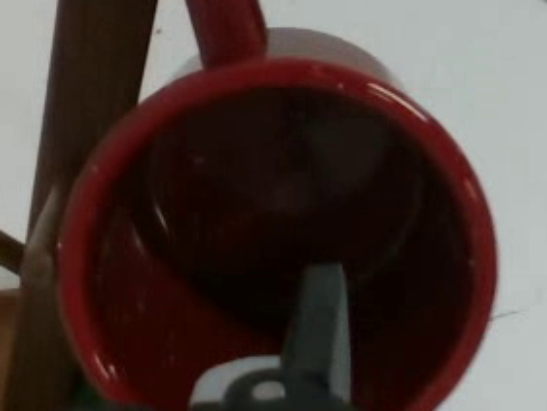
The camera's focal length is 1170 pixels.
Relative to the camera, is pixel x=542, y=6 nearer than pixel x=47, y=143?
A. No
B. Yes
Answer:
A
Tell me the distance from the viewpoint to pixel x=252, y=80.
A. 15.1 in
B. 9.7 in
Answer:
B
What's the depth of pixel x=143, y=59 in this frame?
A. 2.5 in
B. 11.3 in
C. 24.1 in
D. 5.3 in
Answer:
B
